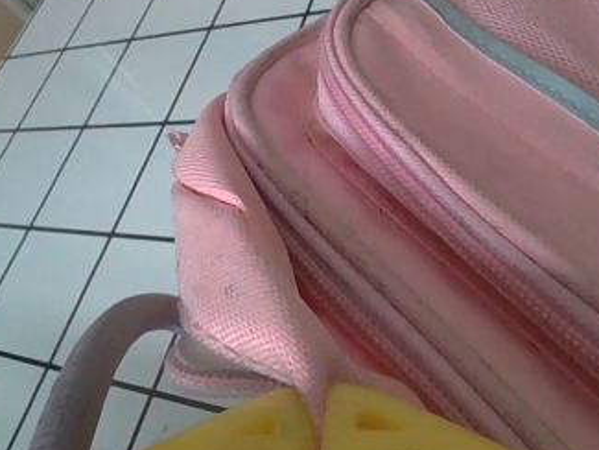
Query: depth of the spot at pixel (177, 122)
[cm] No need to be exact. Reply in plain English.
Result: The depth of the spot at pixel (177, 122) is 57 centimeters.
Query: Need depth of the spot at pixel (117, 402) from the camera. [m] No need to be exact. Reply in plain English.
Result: Measured from the camera, the spot at pixel (117, 402) is 0.45 meters away.
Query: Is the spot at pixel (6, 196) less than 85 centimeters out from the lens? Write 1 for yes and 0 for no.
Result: 1
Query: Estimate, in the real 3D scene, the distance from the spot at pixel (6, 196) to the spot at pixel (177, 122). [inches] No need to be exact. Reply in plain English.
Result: The distance of the spot at pixel (6, 196) from the spot at pixel (177, 122) is about 7 inches.
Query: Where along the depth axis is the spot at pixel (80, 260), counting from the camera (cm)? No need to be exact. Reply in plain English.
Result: In camera coordinates, the spot at pixel (80, 260) has a depth of 54 centimeters.
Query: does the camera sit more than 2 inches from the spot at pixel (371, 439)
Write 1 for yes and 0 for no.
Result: 1
